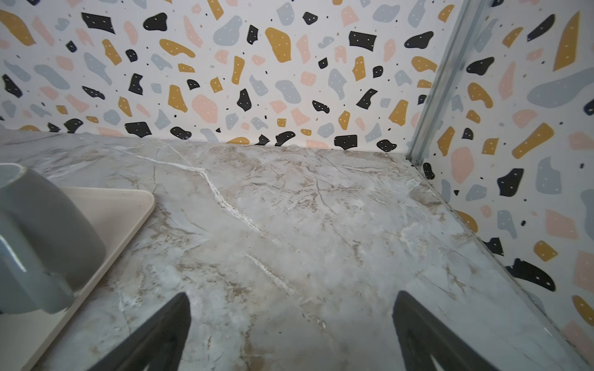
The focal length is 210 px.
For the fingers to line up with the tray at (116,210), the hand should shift twenty-four centimetres left.
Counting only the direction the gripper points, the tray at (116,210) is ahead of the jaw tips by seventeen centimetres.
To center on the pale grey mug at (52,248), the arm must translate left.
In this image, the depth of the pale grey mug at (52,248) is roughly eighteen centimetres.
